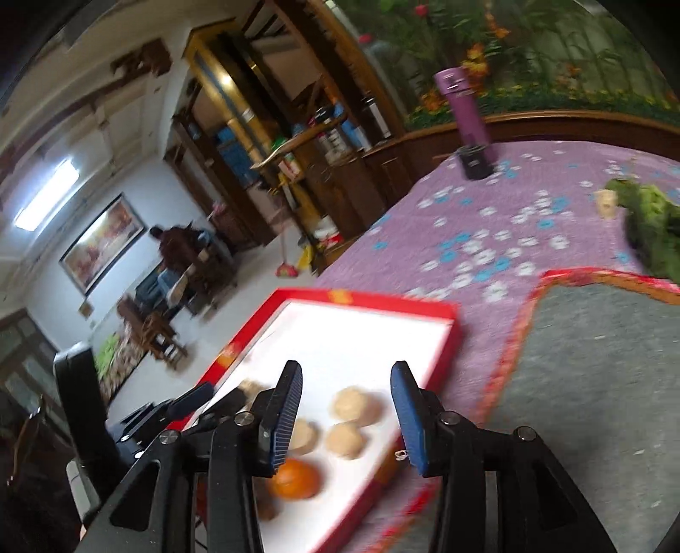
point [420, 92] depth	1.0 m.
nearer item, point [276, 132] vs the orange at [296, 479]	The orange at [296, 479].
further back: point [215, 307] or point [453, 405]	Point [215, 307].
point [200, 118] z distance from camera	3.0 m.
distance camera to point [296, 274]	2.3 m.
the orange at [296, 479] → point [200, 118] length	4.7 m.
